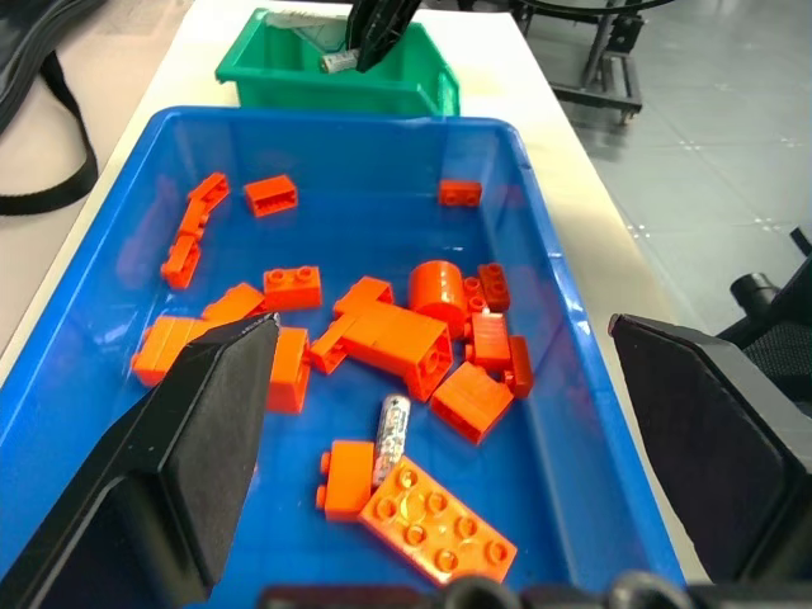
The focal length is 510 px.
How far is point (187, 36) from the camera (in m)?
0.525
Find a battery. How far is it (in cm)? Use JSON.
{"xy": [390, 443], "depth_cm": 21.6}
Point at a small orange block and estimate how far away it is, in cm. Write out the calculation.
Position in the image: (419, 519)
Endpoints: (414, 565), (464, 504)
Apparent span = √((464 - 414)² + (565 - 504)²) = 79 px
Real span ≈ 2.9 cm
Depth = focal length × real span / apparent span = 510 × 2.9 / 79 = 18.7 cm
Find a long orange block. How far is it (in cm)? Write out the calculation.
Position in the image: (472, 402)
Endpoints: (447, 380), (497, 421)
Apparent span = √((497 - 447)² + (421 - 380)²) = 65 px
Real span ≈ 3.0 cm
Depth = focal length × real span / apparent span = 510 × 3.0 / 65 = 23.5 cm
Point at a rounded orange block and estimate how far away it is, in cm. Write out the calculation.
Position in the image: (438, 297)
Endpoints: (410, 299), (467, 299)
Apparent span = 467 - 410 = 57 px
Real span ≈ 3.0 cm
Depth = focal length × real span / apparent span = 510 × 3.0 / 57 = 26.8 cm
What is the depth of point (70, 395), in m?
0.200
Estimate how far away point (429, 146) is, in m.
0.337
